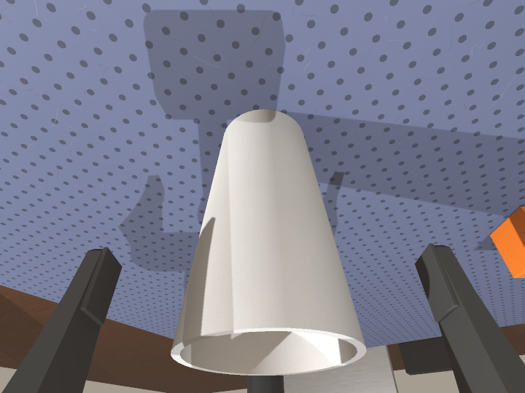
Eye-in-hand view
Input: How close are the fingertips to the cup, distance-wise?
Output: About 0.012 metres
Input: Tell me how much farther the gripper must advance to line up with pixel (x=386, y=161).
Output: About 0.087 metres
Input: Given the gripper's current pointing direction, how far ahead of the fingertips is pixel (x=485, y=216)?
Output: About 0.090 metres
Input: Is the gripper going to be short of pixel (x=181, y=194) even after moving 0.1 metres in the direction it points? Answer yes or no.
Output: No
